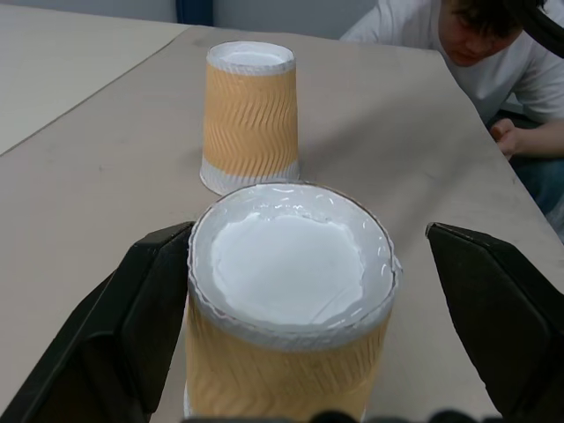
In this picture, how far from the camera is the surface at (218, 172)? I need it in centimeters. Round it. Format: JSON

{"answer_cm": 22}

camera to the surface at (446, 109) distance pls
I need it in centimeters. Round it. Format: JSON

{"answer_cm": 38}

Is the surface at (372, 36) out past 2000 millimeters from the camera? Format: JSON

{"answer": false}

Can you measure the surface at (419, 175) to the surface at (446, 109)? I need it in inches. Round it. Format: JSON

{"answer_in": 6}

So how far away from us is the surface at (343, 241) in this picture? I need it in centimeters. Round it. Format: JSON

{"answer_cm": 9}

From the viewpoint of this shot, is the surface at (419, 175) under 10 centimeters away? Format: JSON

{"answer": false}

